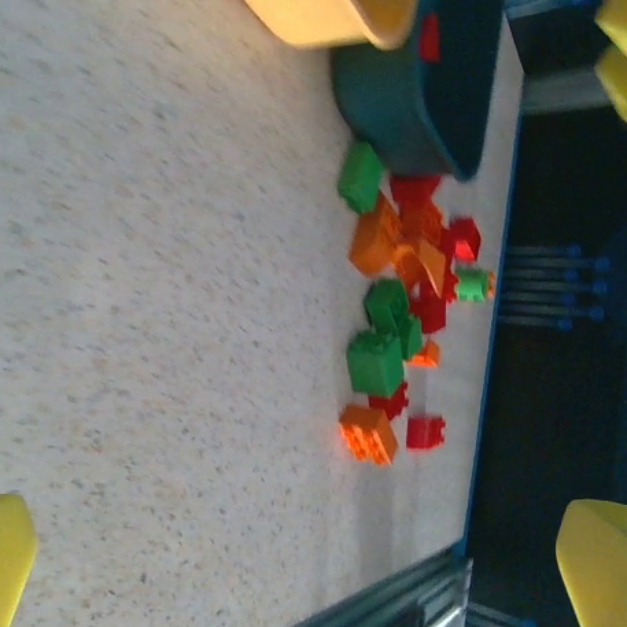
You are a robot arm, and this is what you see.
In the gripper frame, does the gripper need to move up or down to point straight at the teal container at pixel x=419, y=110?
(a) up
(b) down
(a)

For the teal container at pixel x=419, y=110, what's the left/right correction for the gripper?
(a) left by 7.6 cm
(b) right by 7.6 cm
(b)

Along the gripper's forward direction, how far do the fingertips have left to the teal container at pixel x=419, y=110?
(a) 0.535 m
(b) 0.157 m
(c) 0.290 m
(c)

